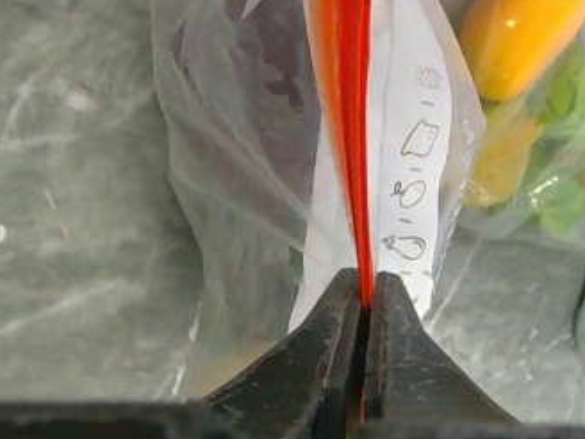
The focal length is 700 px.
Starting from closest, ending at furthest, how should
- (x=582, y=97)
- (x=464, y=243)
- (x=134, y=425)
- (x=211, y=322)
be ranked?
(x=134, y=425) < (x=211, y=322) < (x=582, y=97) < (x=464, y=243)

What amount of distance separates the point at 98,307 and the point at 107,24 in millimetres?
122

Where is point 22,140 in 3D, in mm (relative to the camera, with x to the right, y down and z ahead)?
(-103, -31, 287)

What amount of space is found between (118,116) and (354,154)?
0.625 ft

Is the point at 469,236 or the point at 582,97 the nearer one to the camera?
the point at 582,97

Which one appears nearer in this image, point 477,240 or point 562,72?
point 562,72

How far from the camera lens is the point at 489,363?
0.53 metres

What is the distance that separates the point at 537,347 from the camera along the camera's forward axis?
0.57 metres

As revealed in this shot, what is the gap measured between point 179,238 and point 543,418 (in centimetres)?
42.5

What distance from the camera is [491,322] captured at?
521 mm

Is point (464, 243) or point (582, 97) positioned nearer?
point (582, 97)

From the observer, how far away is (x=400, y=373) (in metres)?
0.09

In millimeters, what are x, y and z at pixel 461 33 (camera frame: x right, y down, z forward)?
(100, -111, 402)

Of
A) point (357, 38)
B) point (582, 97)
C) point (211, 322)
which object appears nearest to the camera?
point (357, 38)

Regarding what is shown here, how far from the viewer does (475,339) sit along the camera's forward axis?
0.51 m

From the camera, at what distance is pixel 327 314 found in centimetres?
11.4

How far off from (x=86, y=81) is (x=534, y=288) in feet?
1.29

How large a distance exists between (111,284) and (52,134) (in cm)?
7.1

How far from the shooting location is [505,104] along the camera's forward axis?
15.35 inches

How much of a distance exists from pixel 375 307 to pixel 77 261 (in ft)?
0.72

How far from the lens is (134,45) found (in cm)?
30.3

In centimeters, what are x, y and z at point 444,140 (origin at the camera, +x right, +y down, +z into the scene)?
(3.7, -1.9, 16.6)

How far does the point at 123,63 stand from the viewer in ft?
0.99
